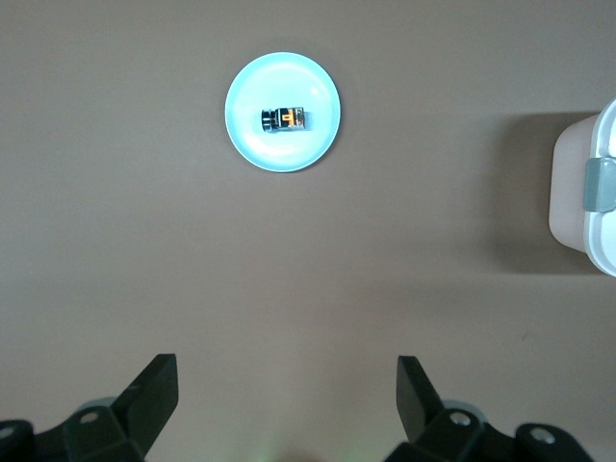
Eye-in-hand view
Question: Can the hand, opened 30 centimetres, get around the light blue plate at x=276, y=81?
A: No
B: Yes
Answer: B

Question: Please tell me the depth of the light blue plate at x=276, y=81 as seen from the camera.
A: 32.7 centimetres
B: 59.5 centimetres
Answer: B

